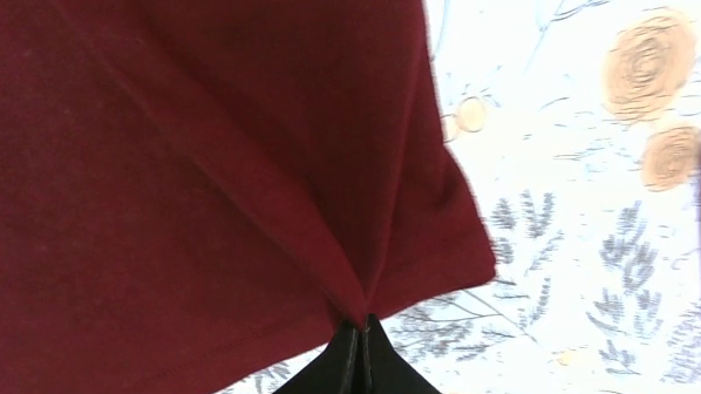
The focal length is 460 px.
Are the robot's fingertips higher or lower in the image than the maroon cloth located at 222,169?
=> lower
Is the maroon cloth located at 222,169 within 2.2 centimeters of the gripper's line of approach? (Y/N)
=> N
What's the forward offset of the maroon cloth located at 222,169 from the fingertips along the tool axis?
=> 3.8 centimeters
